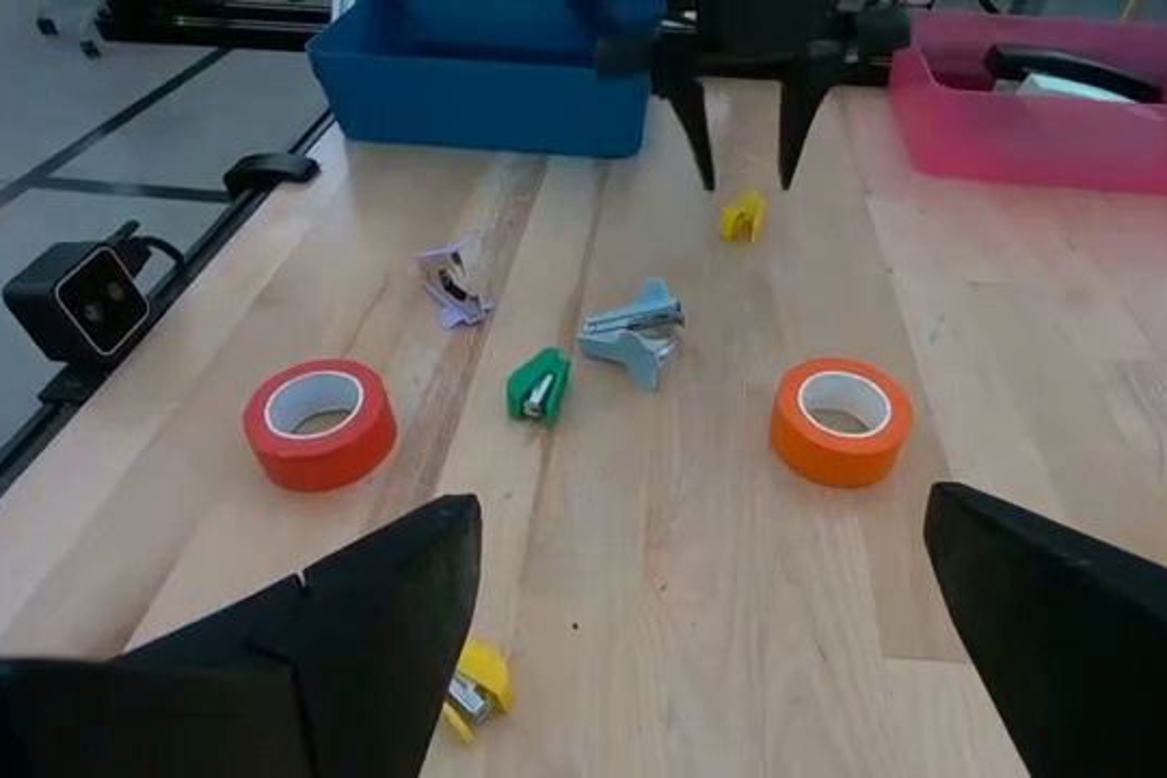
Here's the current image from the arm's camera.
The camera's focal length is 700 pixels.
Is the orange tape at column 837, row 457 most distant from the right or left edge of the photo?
left

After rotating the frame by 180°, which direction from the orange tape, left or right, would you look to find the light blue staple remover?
right

